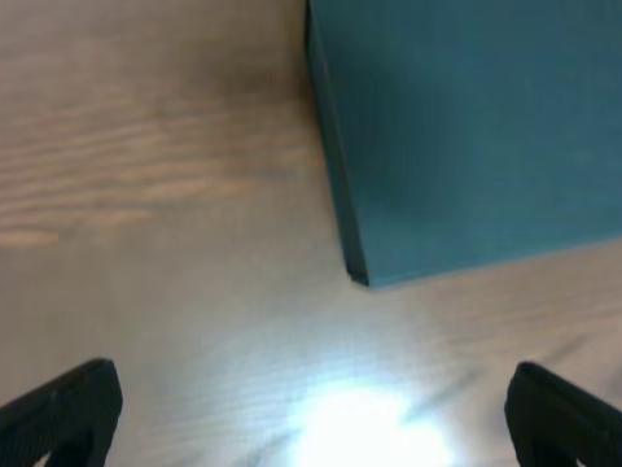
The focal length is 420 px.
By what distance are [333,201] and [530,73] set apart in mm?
151

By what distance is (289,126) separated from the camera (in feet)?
1.050

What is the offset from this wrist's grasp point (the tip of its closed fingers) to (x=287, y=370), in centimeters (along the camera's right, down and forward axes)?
(-1.7, 6.8, 21.7)

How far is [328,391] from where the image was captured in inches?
12.33

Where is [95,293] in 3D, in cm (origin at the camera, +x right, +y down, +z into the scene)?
(-15.9, 4.4, 30.9)

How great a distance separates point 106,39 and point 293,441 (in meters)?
0.333

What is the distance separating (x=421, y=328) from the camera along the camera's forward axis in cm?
31.8

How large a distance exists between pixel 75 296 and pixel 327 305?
0.186 meters

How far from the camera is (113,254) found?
31.0cm

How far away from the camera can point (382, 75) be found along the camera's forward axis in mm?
239

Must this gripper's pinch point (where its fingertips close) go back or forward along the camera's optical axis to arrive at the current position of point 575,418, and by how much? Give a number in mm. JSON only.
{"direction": "back", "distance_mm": 26}

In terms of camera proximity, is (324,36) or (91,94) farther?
(91,94)

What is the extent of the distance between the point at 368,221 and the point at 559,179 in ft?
0.371

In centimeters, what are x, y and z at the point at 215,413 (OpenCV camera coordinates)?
(-7.0, 13.2, 30.9)

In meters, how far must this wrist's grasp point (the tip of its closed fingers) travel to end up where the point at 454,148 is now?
0.184

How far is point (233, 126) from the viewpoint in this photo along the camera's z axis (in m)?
0.318

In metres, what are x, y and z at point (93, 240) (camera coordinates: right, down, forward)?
(-0.161, 0.005, 0.310)

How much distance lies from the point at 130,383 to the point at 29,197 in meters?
0.156

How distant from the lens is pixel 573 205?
0.786 feet

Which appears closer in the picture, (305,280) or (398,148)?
(398,148)

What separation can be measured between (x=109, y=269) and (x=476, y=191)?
0.258 m

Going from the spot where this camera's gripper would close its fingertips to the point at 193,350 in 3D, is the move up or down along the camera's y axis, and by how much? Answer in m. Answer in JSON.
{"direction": "down", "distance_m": 0.053}

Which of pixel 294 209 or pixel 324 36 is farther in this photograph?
pixel 294 209

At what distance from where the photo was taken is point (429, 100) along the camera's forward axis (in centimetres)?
23.9

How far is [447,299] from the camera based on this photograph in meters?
0.320
